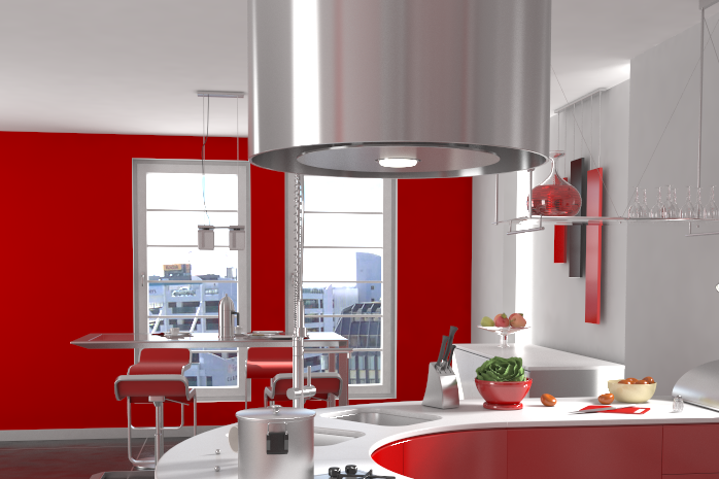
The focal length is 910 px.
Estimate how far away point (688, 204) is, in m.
3.659
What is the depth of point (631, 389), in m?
3.810
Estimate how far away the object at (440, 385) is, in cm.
368.2
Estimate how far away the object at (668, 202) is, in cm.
364.9
